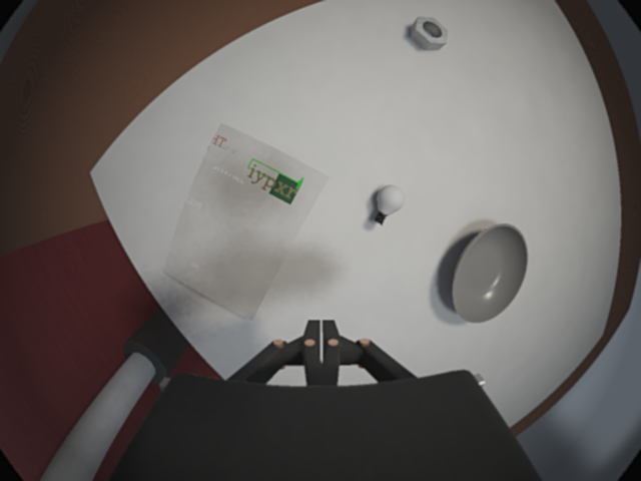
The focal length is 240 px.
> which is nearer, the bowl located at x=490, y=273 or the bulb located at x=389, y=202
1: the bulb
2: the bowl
1
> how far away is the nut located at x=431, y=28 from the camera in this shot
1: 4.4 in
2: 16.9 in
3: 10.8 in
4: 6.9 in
4
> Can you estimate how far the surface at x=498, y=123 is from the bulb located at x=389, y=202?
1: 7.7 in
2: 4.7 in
1
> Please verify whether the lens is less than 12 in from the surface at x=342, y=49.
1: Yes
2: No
1
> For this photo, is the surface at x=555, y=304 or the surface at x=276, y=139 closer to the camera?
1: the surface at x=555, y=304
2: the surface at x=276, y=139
2
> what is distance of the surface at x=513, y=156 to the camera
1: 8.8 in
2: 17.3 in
1
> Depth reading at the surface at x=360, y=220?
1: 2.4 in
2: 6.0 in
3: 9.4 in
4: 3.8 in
3
